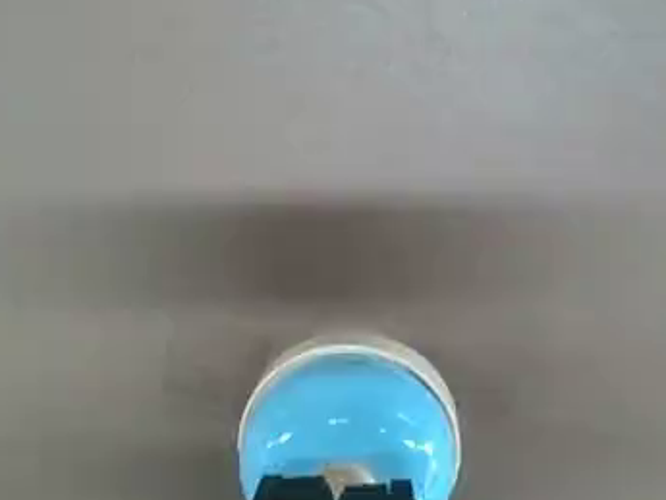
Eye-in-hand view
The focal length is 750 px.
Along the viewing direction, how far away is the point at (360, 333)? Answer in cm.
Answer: I'd estimate 21.3 cm.
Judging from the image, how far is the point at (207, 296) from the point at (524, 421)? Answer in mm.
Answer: Roughly 98 mm.
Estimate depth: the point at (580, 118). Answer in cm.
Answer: Approximately 19.8 cm.
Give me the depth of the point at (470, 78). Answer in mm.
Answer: About 199 mm.
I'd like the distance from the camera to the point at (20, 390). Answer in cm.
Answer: Approximately 22.5 cm.
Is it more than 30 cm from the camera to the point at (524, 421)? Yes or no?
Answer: No.
